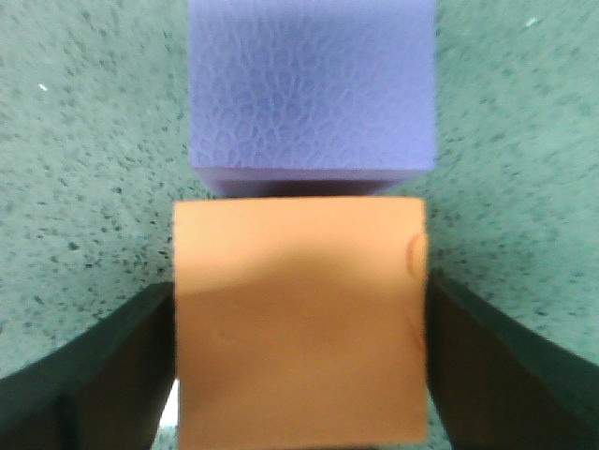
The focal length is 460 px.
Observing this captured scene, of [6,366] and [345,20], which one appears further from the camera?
[6,366]

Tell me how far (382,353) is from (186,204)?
59 millimetres

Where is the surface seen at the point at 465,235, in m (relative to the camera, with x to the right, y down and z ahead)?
(0.063, 0.012, 0.174)

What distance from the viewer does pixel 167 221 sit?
166mm

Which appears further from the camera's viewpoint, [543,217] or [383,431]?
[543,217]

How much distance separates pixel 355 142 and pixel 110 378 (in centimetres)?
7.3

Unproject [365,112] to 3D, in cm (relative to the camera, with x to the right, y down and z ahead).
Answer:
(1.6, -2.2, 11.3)

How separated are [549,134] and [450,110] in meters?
0.040

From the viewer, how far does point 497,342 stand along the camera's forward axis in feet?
0.269

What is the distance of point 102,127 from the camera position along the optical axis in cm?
16.6

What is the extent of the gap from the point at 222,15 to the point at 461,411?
0.339ft

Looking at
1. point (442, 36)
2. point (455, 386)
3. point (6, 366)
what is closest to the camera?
point (455, 386)

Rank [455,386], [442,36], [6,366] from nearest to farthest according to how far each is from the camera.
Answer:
1. [455,386]
2. [6,366]
3. [442,36]

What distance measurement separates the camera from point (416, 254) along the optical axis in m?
0.113

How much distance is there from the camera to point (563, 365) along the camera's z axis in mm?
74

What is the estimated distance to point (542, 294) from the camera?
175 mm

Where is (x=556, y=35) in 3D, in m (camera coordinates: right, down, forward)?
(0.101, -0.067, 0.183)

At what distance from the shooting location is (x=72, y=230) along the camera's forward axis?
0.163 m

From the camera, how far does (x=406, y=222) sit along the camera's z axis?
0.114 m

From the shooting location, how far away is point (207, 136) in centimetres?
11.1

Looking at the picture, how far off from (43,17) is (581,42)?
8.08 inches

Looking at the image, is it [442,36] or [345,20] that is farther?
[442,36]
